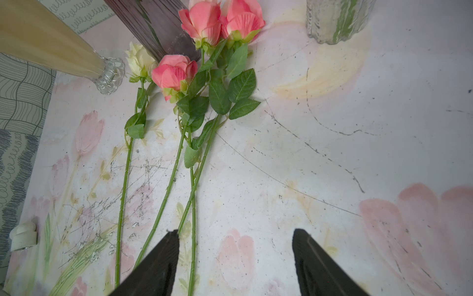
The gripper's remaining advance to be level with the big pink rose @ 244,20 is 23.7 cm.
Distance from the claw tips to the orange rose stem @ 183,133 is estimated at 21.0 cm.
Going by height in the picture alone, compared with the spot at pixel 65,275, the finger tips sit higher.
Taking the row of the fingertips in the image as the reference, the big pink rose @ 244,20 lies above it.
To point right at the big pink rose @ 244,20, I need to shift 1.2 cm to the right and 13.3 cm up.
